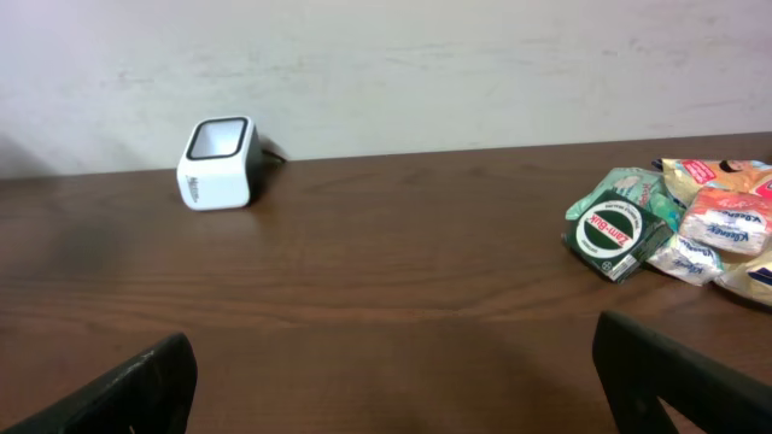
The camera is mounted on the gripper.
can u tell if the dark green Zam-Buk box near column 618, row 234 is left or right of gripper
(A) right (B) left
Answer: A
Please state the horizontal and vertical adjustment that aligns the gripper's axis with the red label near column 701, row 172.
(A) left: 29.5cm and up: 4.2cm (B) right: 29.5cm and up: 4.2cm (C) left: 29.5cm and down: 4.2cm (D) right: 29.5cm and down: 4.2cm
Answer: D
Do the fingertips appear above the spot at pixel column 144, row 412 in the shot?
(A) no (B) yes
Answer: B
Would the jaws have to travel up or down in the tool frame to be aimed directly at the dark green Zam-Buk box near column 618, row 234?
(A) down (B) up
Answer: A
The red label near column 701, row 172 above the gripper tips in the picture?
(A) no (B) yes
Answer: B
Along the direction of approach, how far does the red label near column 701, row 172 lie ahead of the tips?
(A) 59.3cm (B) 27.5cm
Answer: B
